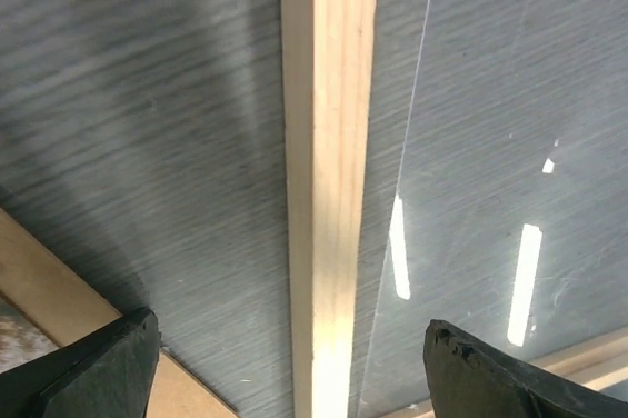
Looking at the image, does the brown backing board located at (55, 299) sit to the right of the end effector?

No.

